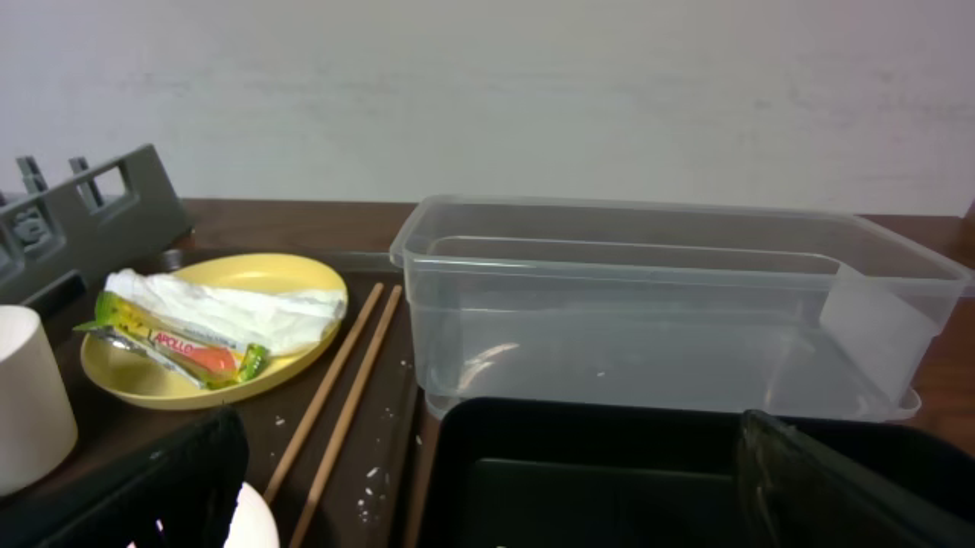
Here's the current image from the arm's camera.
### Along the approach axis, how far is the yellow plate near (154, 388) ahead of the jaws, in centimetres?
19.7 centimetres

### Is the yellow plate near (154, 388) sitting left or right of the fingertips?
left

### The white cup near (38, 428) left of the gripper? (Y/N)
Y

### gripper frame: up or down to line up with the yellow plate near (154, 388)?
down

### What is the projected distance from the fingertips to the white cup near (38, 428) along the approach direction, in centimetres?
13.3 centimetres

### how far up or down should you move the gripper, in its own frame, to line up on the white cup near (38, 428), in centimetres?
down: 11.7 centimetres

